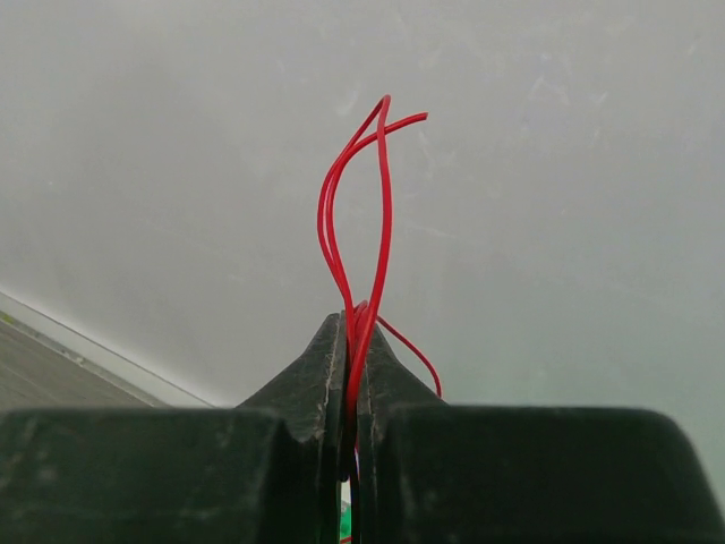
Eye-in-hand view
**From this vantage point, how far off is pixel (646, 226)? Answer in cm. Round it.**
roughly 21 centimetres

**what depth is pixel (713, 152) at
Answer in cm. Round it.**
roughly 18 centimetres

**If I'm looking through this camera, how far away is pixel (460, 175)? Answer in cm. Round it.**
roughly 24 centimetres

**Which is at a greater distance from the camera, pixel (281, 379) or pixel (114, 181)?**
pixel (114, 181)

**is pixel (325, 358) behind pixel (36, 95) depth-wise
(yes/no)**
no

